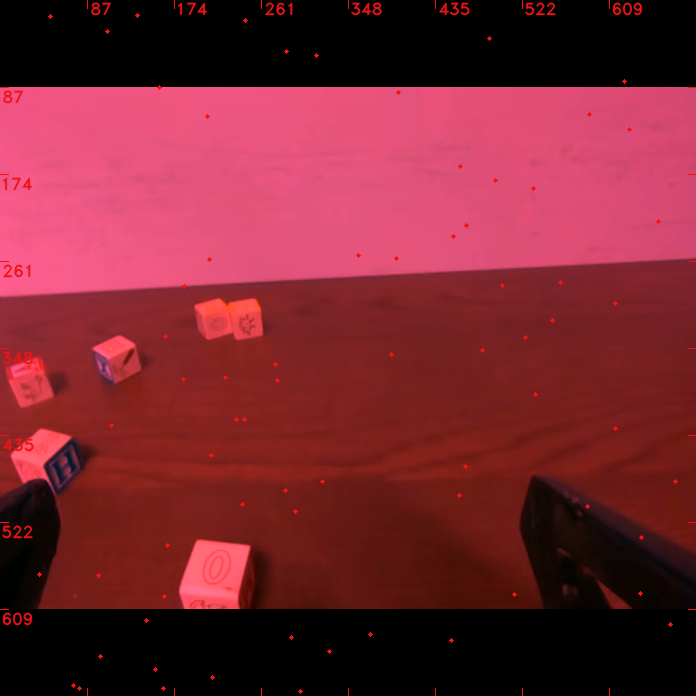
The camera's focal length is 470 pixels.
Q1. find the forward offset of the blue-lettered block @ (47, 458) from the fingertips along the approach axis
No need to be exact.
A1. 180 mm

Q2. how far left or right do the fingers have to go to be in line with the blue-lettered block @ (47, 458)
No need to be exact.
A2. 157 mm to the left

